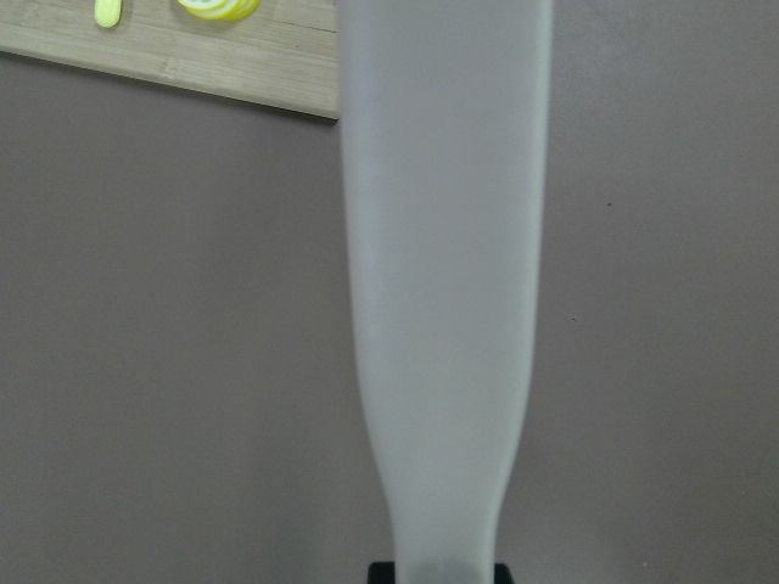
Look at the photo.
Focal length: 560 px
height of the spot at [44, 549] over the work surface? 0.0 cm
